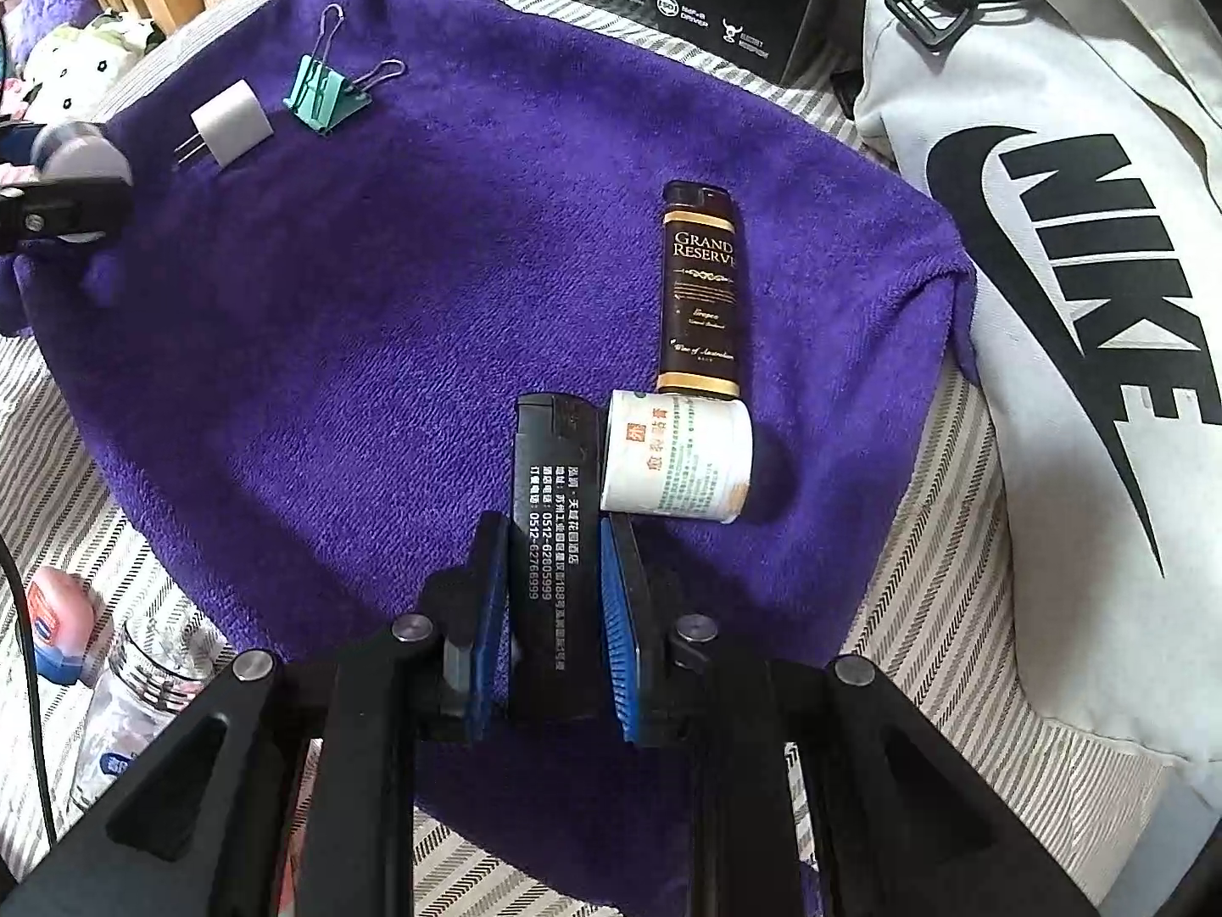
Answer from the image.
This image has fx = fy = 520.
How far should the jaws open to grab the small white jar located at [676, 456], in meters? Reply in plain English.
My estimate is 0.032 meters.

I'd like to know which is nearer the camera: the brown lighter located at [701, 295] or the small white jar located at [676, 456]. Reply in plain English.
That would be the small white jar.

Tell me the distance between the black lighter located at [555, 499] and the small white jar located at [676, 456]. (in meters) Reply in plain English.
~0.030 meters

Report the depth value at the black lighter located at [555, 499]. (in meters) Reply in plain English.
The depth is 0.119 meters.

